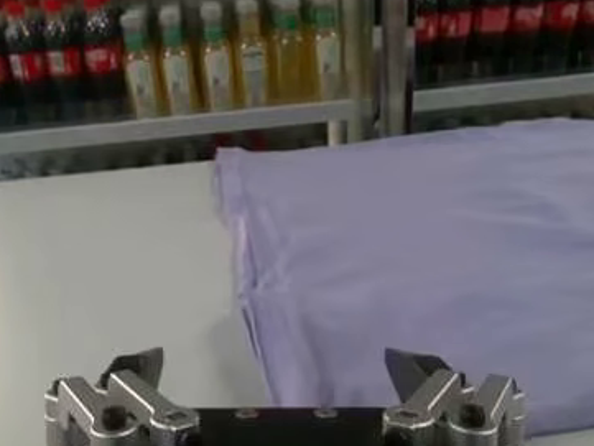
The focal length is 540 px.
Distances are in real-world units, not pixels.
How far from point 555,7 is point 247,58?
59.8 centimetres

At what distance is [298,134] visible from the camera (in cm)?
131.4

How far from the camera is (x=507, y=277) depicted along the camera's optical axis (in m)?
0.33

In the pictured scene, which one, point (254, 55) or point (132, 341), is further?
point (254, 55)

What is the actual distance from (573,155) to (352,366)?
1.135 feet

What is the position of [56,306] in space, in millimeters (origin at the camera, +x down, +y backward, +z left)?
(51, -313, 145)

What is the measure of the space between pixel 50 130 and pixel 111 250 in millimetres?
715

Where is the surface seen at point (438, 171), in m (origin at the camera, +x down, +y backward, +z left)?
(-0.044, -0.481, -0.120)

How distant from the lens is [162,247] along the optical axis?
0.38 m

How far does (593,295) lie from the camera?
30.7cm

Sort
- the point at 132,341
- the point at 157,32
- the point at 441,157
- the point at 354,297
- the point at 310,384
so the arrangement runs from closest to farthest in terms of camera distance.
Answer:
the point at 310,384
the point at 132,341
the point at 354,297
the point at 441,157
the point at 157,32

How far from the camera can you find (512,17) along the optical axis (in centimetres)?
108.9

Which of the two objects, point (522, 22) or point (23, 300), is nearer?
point (23, 300)

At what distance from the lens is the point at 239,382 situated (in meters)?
0.26

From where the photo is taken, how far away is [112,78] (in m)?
0.99

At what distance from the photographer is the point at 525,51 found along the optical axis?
3.660 ft

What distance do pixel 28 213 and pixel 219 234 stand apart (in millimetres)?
178

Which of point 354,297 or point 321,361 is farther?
point 354,297

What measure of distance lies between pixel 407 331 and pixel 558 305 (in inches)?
3.30

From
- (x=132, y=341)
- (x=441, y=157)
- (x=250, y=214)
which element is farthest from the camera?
(x=441, y=157)

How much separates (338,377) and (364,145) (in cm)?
33.3

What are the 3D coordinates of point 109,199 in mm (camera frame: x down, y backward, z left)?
(-20, -462, 165)

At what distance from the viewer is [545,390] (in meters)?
0.24
